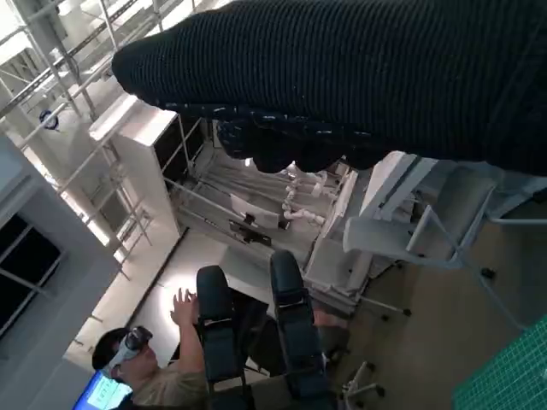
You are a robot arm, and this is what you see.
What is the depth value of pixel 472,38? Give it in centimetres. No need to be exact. 6
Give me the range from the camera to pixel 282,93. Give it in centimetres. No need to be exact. 8
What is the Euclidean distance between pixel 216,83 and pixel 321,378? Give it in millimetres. 117
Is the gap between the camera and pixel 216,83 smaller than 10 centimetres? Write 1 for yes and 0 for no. 1
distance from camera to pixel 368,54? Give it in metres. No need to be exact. 0.07
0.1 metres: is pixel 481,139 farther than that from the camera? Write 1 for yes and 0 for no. 0
